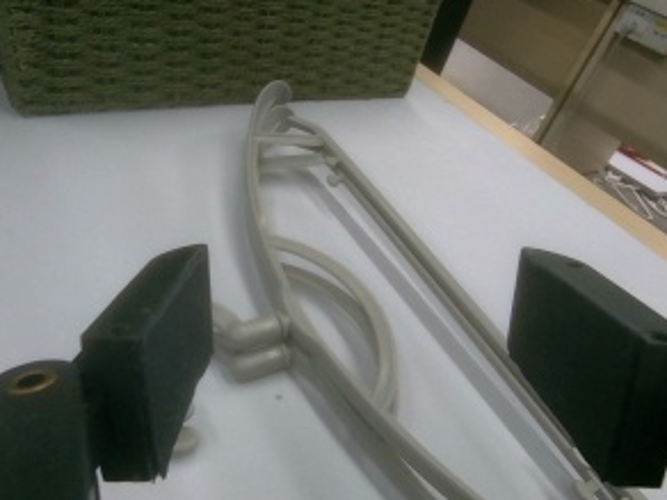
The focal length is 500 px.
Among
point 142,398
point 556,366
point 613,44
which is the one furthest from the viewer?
point 613,44

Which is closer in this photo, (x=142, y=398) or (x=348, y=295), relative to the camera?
(x=142, y=398)

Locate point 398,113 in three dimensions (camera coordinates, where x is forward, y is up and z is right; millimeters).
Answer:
(506, 140, 66)

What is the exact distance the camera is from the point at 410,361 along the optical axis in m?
0.27

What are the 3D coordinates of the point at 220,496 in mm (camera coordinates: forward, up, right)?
(194, -97, -45)

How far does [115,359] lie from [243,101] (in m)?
0.40

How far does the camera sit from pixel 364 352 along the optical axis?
0.876 ft

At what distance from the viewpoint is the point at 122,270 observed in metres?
0.27

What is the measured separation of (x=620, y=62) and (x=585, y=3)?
207mm

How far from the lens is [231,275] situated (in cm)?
28.5

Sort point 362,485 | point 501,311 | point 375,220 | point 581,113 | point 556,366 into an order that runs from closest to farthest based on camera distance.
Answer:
point 556,366 → point 362,485 → point 501,311 → point 375,220 → point 581,113

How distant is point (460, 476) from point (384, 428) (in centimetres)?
4.3

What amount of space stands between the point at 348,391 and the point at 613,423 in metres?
0.16

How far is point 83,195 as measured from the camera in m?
0.30

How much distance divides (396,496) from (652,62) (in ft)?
5.45

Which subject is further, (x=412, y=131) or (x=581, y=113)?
(x=581, y=113)

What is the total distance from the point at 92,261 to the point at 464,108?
0.46 m

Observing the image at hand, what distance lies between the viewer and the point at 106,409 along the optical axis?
68 mm

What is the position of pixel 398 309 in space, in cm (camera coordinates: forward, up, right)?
(29.7, -3.5, 3.8)

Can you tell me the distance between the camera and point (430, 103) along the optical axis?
54.3 centimetres

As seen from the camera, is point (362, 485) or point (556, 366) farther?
point (362, 485)

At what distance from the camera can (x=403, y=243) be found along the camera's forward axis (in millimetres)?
344

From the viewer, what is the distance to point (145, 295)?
0.08m
